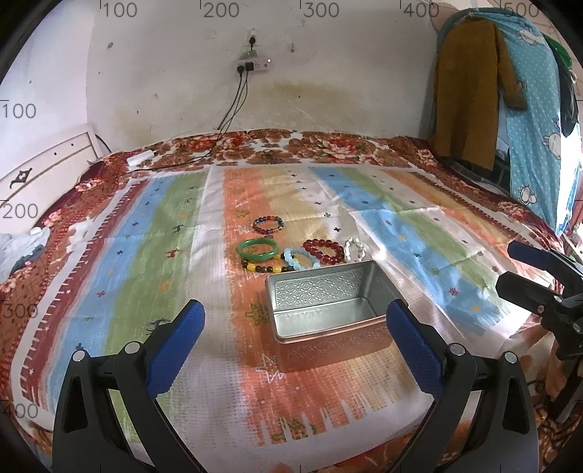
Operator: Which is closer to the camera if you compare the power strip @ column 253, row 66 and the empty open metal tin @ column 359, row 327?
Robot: the empty open metal tin
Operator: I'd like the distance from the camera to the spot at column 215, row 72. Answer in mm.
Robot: approximately 828 mm
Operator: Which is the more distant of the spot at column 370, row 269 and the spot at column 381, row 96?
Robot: the spot at column 381, row 96
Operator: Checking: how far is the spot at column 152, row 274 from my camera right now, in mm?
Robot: approximately 321 mm
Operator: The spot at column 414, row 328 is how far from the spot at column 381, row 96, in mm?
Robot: approximately 1417 mm
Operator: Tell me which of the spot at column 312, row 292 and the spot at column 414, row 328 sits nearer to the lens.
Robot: the spot at column 414, row 328
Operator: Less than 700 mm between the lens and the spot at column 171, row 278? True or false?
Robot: true
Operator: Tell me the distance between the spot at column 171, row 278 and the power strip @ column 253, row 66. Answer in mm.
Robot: approximately 1021 mm
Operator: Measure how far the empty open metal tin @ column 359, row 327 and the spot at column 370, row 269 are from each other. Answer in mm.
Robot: approximately 103 mm
